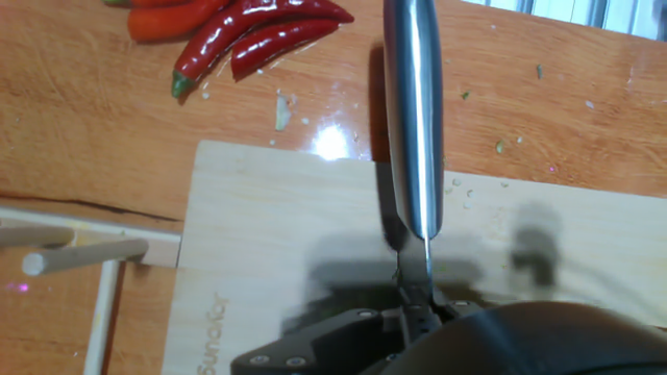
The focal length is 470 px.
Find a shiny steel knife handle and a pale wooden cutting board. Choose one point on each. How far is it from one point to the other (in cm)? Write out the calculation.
Shiny steel knife handle: at (413, 66), depth ~ 17.3 cm
Pale wooden cutting board: at (286, 244), depth ~ 26.5 cm
Gap in the image plane ~ 9.5 cm
Depth gap = 26.5 - 17.3 = 9.2 cm
Total distance = sqrt(gap in the image plane**2 + depth gap**2) = sqrt(9.5**2 + 9.2**2) = 13.2 cm
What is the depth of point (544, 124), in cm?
28.7
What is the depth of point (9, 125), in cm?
28.8
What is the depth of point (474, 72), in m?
0.290
